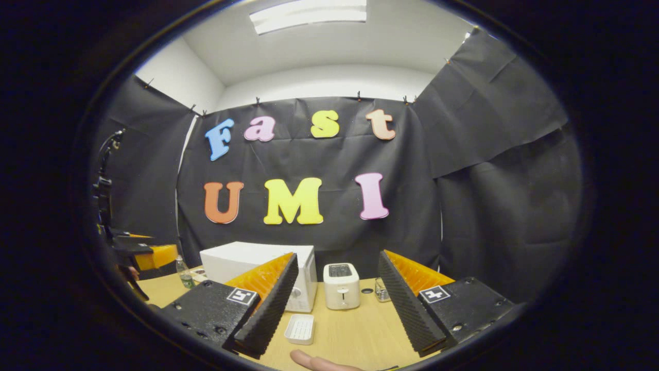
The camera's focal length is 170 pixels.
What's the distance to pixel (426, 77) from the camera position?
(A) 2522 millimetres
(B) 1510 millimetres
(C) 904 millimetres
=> B
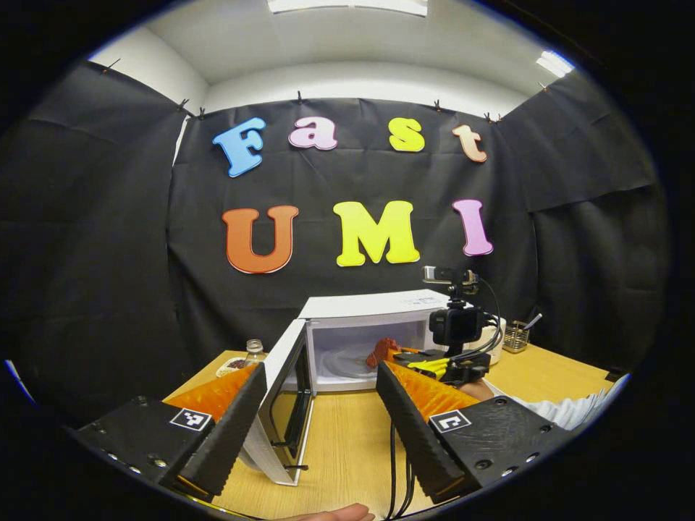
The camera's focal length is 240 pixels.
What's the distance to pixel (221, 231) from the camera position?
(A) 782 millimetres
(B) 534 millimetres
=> A
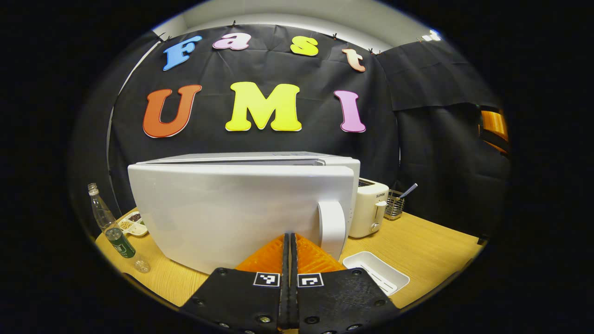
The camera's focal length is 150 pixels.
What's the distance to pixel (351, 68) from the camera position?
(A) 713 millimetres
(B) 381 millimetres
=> A
